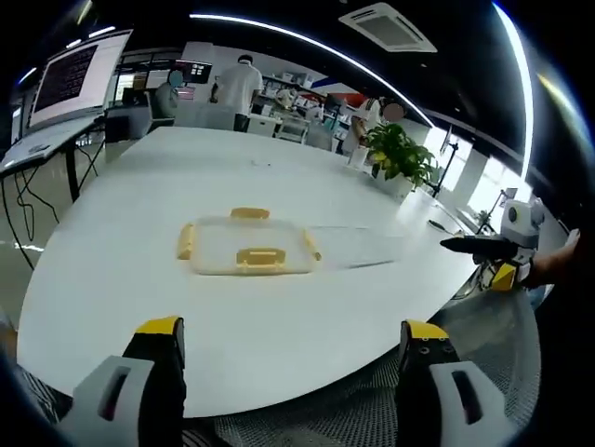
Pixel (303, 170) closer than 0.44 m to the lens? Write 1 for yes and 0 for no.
0
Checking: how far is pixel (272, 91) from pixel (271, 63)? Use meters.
0.990 m
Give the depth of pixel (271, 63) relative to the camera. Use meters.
4.256 m
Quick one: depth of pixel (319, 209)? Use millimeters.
452 mm
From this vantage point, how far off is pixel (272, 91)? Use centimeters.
469.7 cm
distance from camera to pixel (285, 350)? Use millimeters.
171 mm
